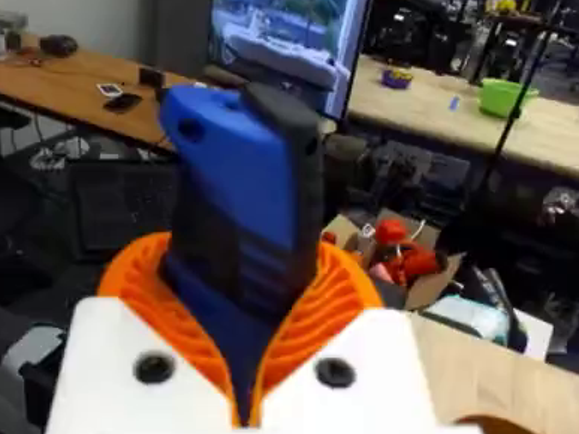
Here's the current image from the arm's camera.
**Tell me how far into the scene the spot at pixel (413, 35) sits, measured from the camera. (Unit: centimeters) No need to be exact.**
about 296 centimeters

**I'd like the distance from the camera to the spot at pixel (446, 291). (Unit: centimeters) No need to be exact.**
about 117 centimeters

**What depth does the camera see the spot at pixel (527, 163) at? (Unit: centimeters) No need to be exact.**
about 217 centimeters

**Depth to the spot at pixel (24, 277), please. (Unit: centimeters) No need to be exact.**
about 196 centimeters

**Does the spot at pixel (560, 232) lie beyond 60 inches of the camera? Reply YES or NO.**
YES

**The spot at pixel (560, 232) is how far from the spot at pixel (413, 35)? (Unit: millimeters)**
about 1261 millimeters

